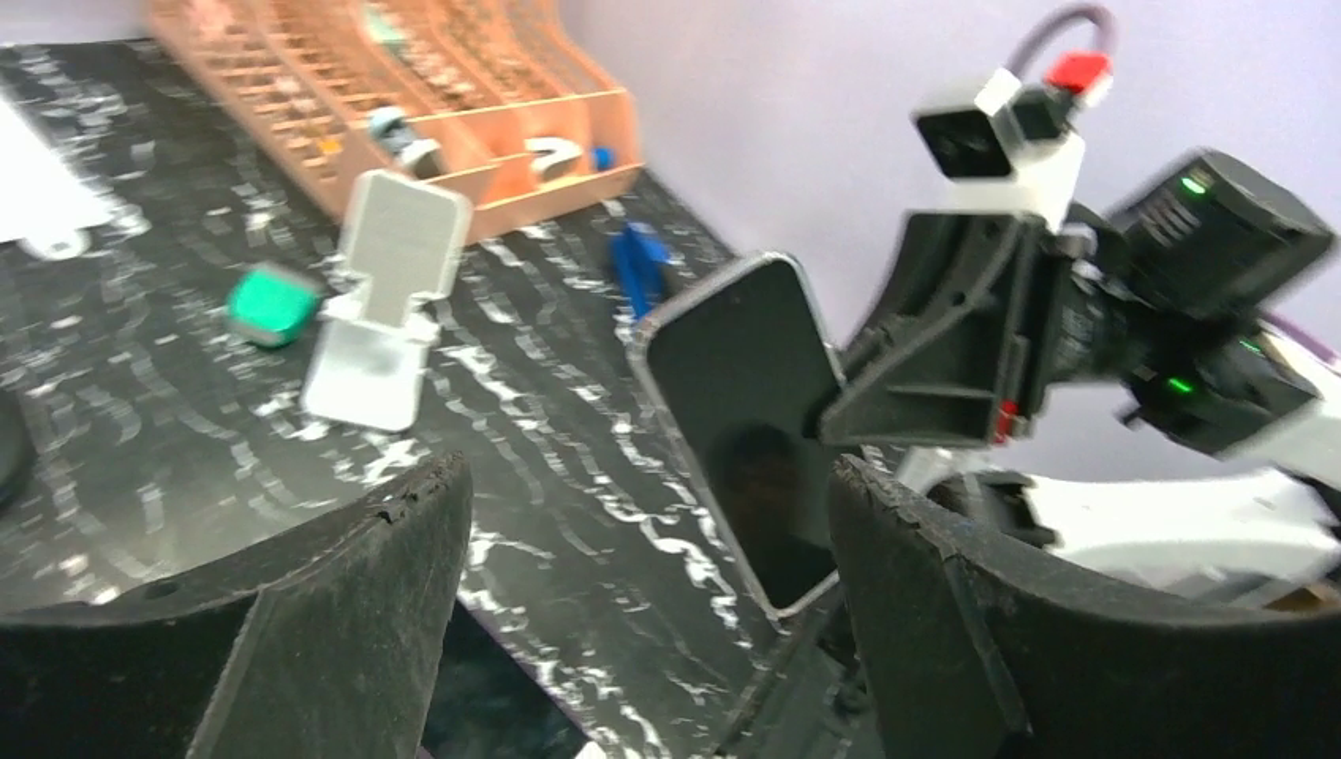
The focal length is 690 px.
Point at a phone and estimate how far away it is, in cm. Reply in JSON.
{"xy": [737, 372], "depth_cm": 26.2}
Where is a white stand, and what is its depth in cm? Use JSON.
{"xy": [407, 222], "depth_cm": 42.4}
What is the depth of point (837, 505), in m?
0.14
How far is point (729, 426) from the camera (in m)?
0.27
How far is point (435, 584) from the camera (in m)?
0.12
